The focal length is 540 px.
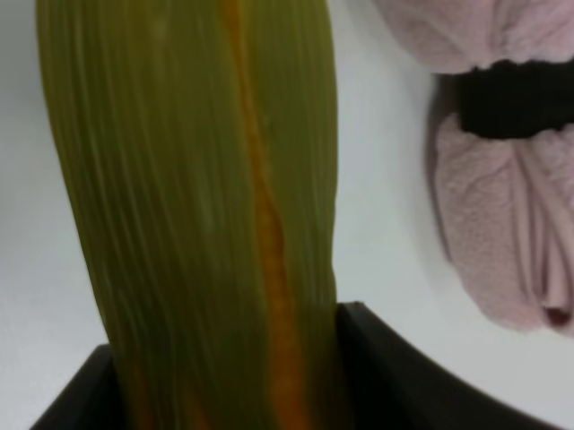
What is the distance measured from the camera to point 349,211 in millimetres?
244

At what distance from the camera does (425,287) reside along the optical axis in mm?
261

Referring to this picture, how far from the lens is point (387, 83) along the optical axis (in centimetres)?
23.8

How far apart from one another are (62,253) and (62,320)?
2.7 cm

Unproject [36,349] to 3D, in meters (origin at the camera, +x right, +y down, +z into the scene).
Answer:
(-0.101, 0.054, 0.221)

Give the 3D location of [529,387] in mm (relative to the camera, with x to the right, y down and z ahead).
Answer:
(125, 90, 287)

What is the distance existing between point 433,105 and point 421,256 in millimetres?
70

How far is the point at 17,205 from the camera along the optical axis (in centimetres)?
21.0

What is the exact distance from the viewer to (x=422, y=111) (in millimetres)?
244

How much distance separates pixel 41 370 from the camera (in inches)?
8.79

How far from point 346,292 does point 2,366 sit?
0.480ft

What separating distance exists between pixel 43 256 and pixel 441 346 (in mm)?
185

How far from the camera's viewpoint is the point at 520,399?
287mm

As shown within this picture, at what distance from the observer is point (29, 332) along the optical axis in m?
0.219
